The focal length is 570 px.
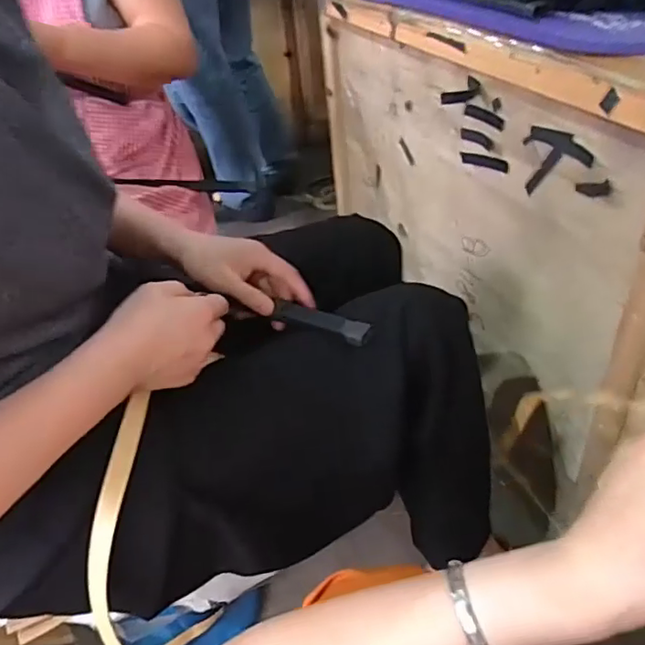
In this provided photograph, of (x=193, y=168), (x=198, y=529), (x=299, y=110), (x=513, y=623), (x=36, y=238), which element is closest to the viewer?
(x=513, y=623)

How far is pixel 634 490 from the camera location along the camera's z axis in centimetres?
23.9

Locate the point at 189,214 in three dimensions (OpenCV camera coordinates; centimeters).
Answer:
(-22.1, -18.0, 93.9)

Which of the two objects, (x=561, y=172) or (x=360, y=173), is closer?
(x=561, y=172)

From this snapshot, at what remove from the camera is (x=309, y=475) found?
0.502m

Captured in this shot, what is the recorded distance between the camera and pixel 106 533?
1.365 ft

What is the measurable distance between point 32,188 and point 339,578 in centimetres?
31.9

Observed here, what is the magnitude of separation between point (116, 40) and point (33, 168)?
2.183ft

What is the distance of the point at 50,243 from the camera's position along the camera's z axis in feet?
1.200

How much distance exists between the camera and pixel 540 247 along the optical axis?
65.7 centimetres

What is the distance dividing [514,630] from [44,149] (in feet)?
1.172

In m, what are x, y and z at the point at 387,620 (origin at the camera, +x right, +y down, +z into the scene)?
(0.030, 0.137, 0.260)

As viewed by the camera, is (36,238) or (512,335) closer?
(36,238)

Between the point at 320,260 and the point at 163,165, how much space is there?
0.480m

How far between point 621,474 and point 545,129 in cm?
44.1

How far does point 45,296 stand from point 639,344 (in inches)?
20.88

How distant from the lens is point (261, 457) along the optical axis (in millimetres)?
493

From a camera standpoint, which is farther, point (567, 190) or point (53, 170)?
point (567, 190)

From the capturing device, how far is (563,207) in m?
0.590

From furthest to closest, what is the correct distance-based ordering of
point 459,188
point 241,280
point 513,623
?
point 459,188
point 241,280
point 513,623

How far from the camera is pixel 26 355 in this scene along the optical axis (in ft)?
1.288

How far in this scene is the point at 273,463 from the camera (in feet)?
1.629

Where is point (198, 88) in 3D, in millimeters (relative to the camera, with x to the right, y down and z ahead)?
(-300, -568, 1372)
